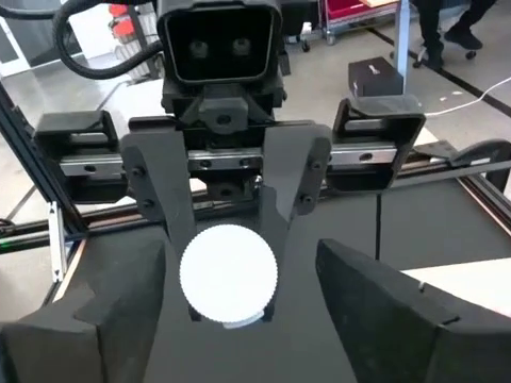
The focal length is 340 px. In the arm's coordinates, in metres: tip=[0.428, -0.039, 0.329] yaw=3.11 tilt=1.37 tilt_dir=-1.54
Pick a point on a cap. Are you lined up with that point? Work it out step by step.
Cap: at (228, 273)
Going straight down, the gripper lands at: (240, 251)
Offset right in the picture ≈ -0.004 m
Offset up in the picture ≈ -0.013 m
Picture right, in the arm's axes = (cos(yaw), sin(yaw)) = (cos(3.11), sin(3.11)) = (-1.000, 0.032)
Picture up, in the arm's axes = (-sin(yaw), cos(yaw)) = (-0.032, -1.000)
Move = offset right × picture right + offset up × picture up = -0.004 × (-1.000, 0.032) + (-0.013) × (-0.032, -1.000) = (0.004, 0.013) m
Goal = tip + move = (0.428, -0.039) + (0.004, 0.013) = (0.432, -0.026) m
Distance to move = √(0.004² + 0.013²) = 0.014 m
Lined up (within 0.02 m)? 0.014 < 0.02, so yes
